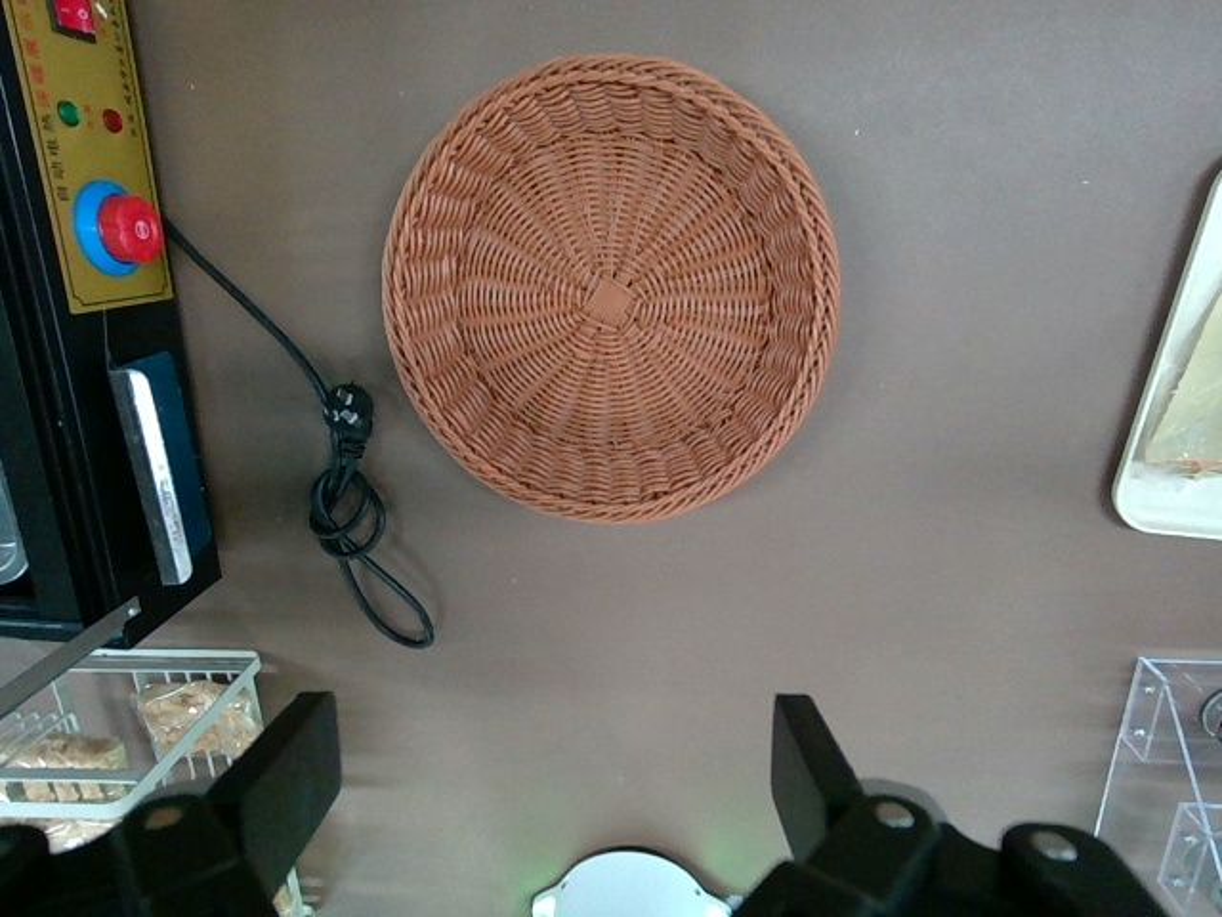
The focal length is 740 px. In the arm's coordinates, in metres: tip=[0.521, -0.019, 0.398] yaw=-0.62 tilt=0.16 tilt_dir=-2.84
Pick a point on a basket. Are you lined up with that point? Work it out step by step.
Basket: at (611, 287)
Going straight down, the gripper lands at: (648, 384)
Gap right in the image ≈ -0.025 m
Gap up in the image ≈ 0.067 m
Image right, in the arm's axes = (cos(yaw), sin(yaw)) = (cos(-0.62), sin(-0.62)) = (0.814, -0.581)
Image up, in the arm's axes = (-sin(yaw), cos(yaw)) = (0.581, 0.814)
Move = gap right × image right + gap up × image up = -0.025 × (0.814, -0.581) + 0.067 × (0.581, 0.814) = (0.019, 0.069) m
Target = tip + move = (0.521, -0.019) + (0.019, 0.069) = (0.540, 0.050) m
Length of the move = √(0.019² + 0.069²) = 0.072 m
Lined up (within 0.02 m)? 0.072 ≥ 0.02, so no
